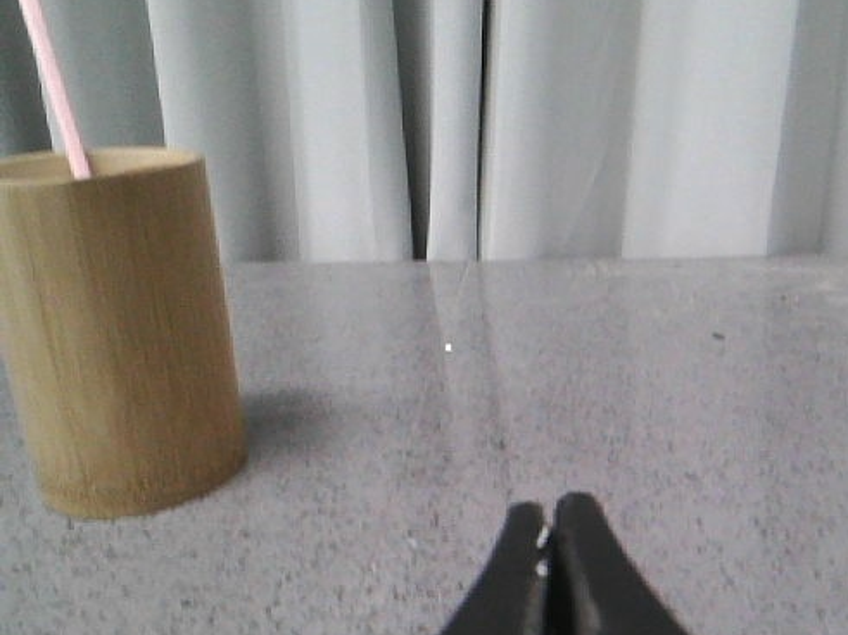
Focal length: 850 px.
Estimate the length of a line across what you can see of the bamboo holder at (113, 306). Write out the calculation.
True size ≈ 14.4 cm
Edge pixels: (91, 162), (139, 512)
Apparent size = √((139 - 91)² + (512 - 162)²) = 353 px
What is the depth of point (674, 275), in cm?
64.4
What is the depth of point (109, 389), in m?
0.308
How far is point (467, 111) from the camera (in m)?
0.650
